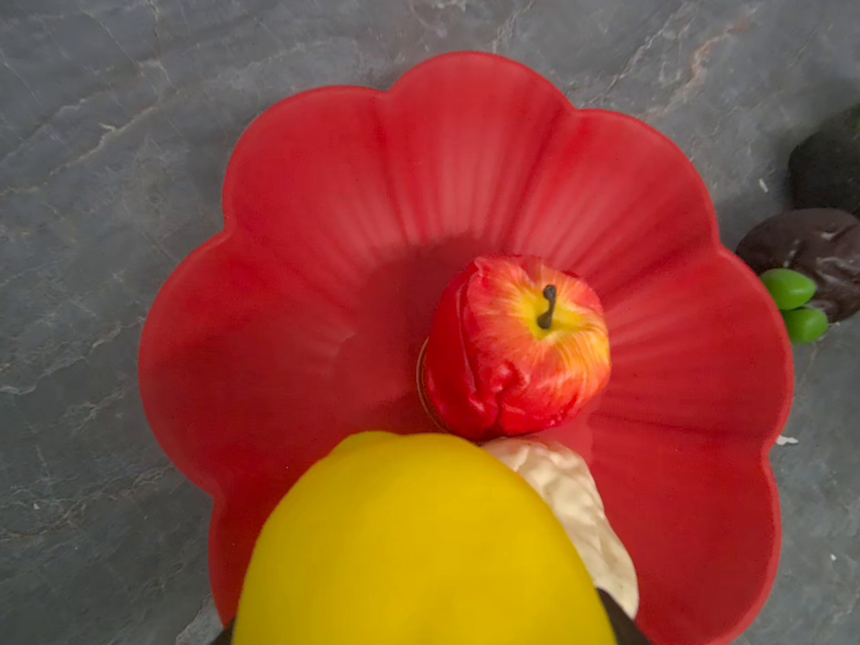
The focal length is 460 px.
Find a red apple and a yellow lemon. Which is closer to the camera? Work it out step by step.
Red apple: at (516, 355), depth ≈ 15.6 cm
Yellow lemon: at (421, 626), depth ≈ 6.2 cm
Compare the depths: 6.2 < 15.6
Closer: yellow lemon
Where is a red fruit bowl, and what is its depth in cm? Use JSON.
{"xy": [375, 187], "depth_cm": 21.2}
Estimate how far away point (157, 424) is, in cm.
14.6
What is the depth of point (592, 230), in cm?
23.7
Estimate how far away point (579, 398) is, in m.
0.166
